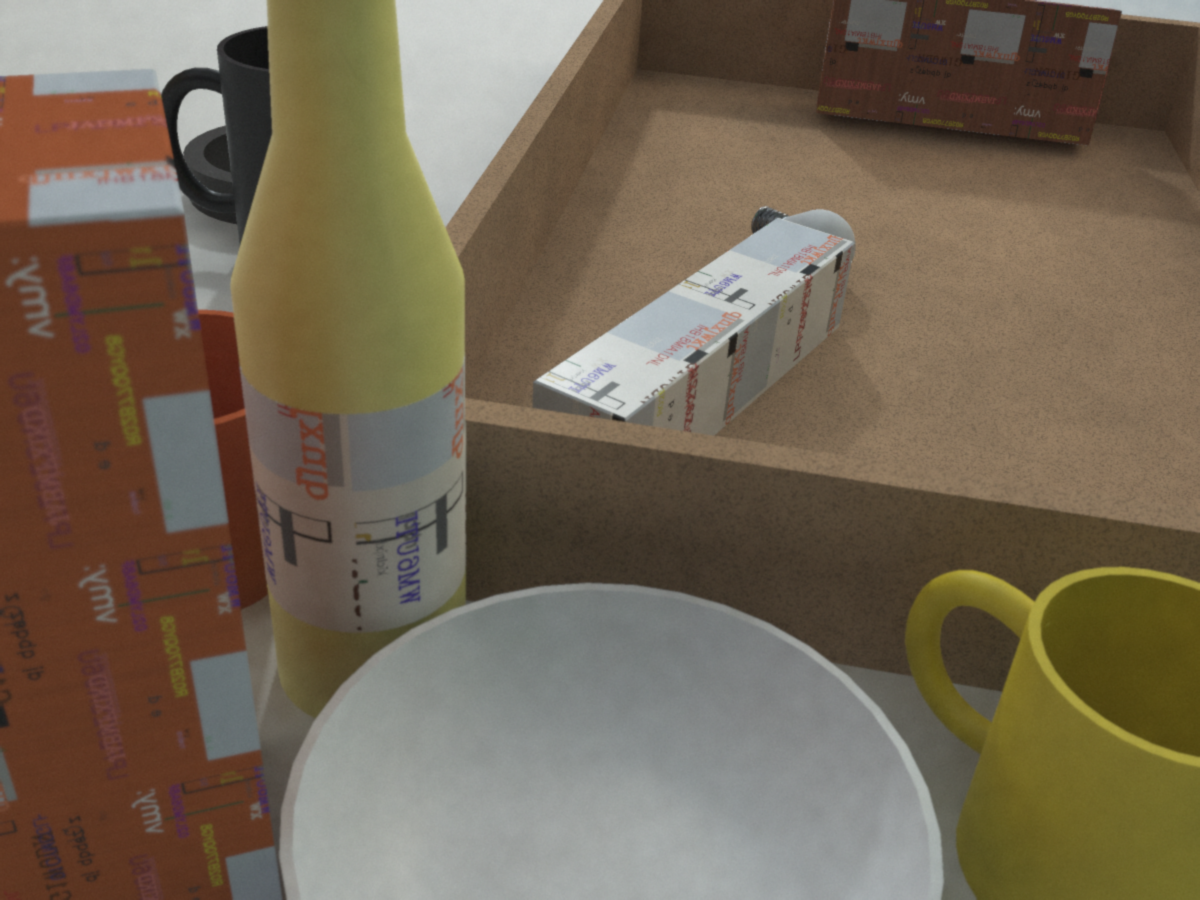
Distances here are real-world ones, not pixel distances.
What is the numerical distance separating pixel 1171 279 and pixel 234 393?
503 mm

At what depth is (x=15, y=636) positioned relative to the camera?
235 mm

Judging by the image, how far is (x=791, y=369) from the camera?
0.564 m

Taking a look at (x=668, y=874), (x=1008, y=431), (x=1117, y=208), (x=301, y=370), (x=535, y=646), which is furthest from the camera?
(x=1117, y=208)

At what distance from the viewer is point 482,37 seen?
3.144ft

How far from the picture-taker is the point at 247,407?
12.96 inches

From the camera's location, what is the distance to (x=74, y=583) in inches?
9.15

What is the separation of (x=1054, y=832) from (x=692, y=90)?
0.670 metres

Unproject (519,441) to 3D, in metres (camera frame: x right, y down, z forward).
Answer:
(-0.025, -0.003, 0.385)

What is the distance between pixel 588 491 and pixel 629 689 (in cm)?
6.3

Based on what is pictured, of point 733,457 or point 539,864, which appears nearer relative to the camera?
point 539,864

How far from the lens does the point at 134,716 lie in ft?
0.838

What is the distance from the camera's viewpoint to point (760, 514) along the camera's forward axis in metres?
0.384

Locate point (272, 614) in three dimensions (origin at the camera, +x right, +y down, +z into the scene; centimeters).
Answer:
(-9.9, 5.0, 37.3)

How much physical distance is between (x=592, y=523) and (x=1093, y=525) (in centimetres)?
15.2

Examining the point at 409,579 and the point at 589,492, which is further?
the point at 589,492

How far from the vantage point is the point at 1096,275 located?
66.5 centimetres
